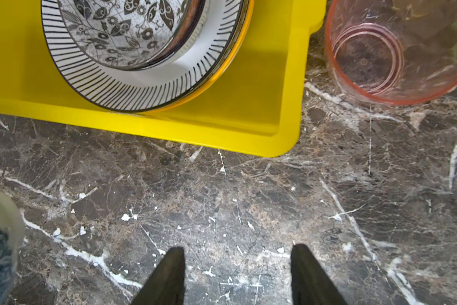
Question: how far is the striped plate near x=129, y=93 off the gripper centerline, left or right? [centimetres] Return JSON. Use signs: + is right.
Answer: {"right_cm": -9.7}

Question: Estimate the left/right move needed to align the gripper with the pink cup near x=402, y=27. [centimetres] Return JSON. Use signs: + is right.
Answer: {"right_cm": 14.3}

Question: Tell me the distance between the camera and the pink cup near x=402, y=27. [centimetres] Return JSON.
Answer: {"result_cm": 21.3}

Question: how much further forward from the jaw tips to the striped plate near x=129, y=93
[centimetres] Return JSON.
Answer: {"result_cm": 15.4}

